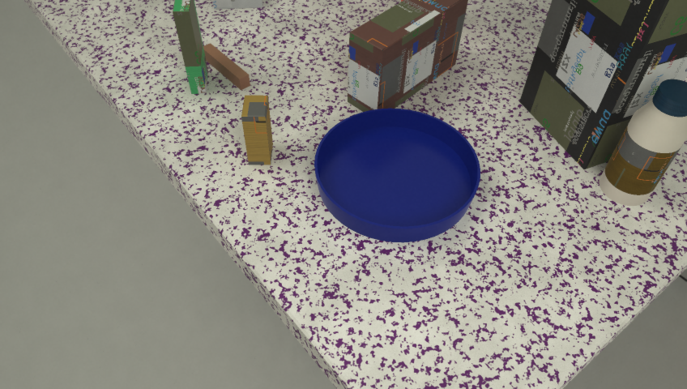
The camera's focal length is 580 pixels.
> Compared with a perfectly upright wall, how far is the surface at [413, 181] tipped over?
About 90°
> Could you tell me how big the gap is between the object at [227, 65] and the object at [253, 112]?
About 8.3 cm
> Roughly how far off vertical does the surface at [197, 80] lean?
About 0°
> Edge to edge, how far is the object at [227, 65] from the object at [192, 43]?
About 0.9 cm
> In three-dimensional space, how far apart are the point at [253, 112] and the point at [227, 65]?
About 14.3 cm
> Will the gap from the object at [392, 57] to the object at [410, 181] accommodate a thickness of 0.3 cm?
Yes
